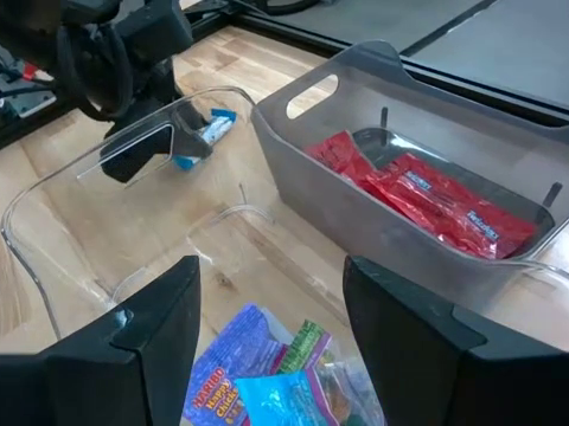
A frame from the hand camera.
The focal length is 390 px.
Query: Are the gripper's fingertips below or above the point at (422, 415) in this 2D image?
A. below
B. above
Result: B
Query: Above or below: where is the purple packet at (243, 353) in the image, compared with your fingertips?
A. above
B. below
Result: B
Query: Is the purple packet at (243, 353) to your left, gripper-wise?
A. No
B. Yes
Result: B
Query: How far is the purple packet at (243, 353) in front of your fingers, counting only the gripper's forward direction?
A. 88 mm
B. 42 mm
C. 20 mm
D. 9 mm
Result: A
